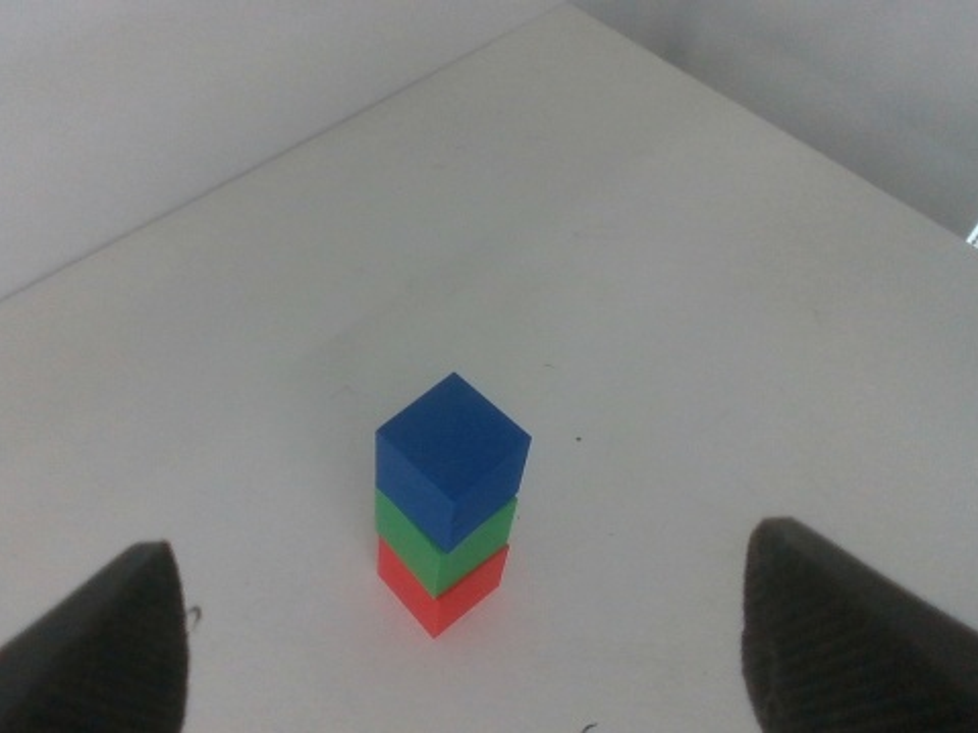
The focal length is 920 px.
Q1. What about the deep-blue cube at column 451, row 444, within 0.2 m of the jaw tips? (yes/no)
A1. No.

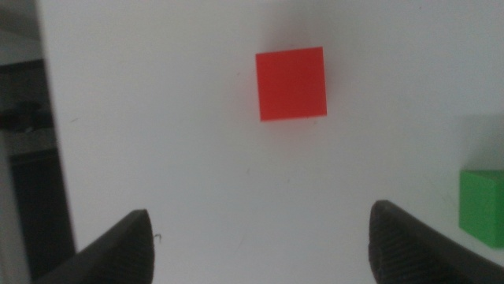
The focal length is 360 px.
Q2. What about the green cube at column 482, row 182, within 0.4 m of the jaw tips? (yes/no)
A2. Yes.

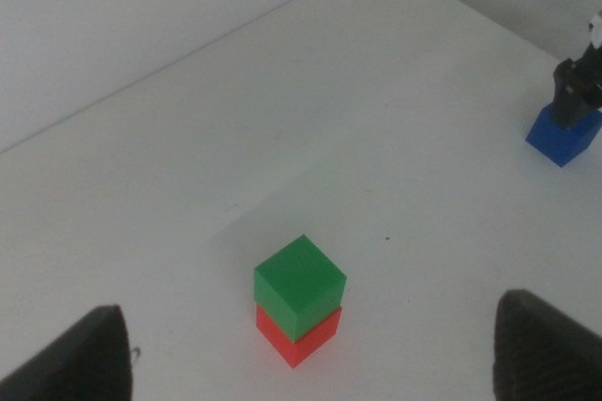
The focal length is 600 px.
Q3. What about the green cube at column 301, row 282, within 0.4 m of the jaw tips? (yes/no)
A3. Yes.

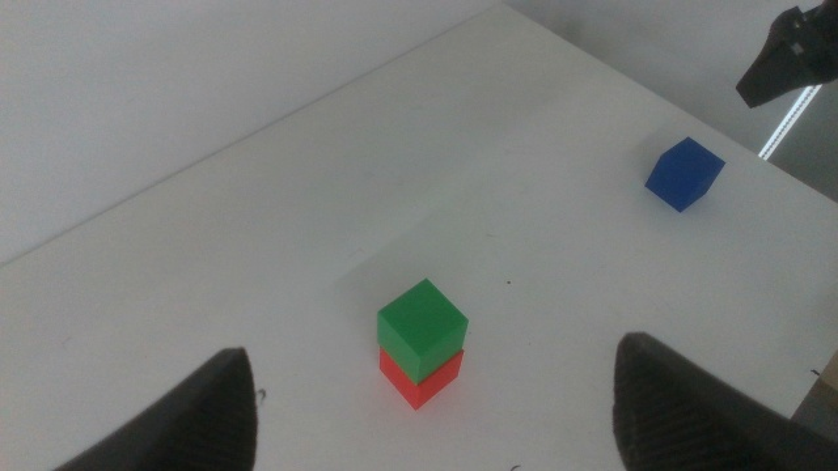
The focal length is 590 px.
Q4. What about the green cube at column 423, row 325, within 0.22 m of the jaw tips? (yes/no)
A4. No.

